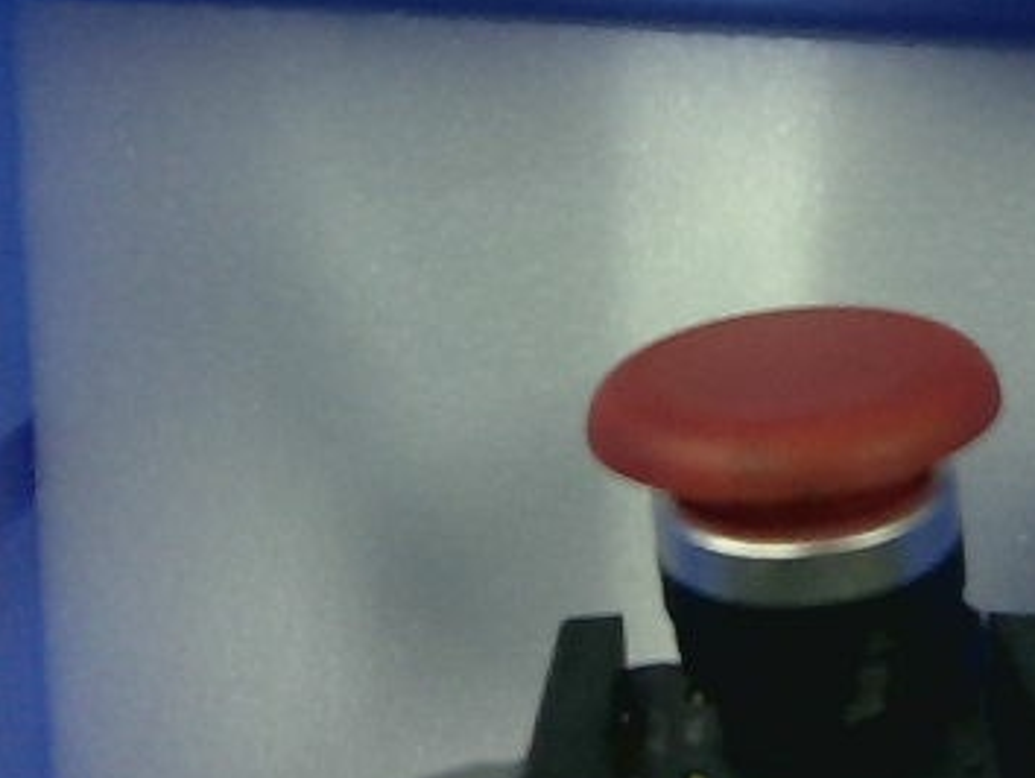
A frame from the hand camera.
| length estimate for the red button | 4.1 cm |
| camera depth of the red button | 13.3 cm |
